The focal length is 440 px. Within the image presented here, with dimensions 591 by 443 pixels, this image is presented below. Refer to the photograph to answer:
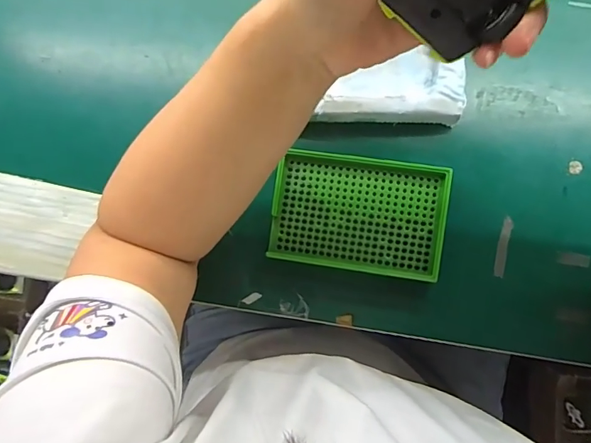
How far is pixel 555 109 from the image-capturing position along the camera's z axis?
1.171 ft

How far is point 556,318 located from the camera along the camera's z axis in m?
0.346

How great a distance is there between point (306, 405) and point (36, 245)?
0.297 metres

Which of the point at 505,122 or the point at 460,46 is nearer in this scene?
the point at 460,46

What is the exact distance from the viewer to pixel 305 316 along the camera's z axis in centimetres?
37.7

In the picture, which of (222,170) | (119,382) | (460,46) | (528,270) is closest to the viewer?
(460,46)

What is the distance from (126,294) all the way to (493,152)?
300 mm

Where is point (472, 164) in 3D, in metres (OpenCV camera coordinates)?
(0.148, -0.048, 0.367)

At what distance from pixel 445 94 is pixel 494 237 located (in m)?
0.123

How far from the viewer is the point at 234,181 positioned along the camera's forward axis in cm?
27.4

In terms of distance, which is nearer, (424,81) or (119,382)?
(119,382)

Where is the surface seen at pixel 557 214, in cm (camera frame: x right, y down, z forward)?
(21.1, -0.5, 35.4)

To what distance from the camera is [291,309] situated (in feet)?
1.236

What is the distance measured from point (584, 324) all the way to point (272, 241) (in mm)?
252

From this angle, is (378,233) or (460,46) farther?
(378,233)

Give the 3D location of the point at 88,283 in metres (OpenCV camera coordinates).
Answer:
(-0.124, 0.038, 0.264)

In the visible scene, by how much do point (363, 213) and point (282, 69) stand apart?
6.80 inches

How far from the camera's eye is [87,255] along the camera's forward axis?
0.994 ft

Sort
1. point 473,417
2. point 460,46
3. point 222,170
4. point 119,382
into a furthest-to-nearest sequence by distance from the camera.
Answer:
1. point 473,417
2. point 222,170
3. point 119,382
4. point 460,46

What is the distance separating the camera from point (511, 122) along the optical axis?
36.0 cm

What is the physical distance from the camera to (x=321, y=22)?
189 mm

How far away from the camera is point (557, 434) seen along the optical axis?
1.730 feet
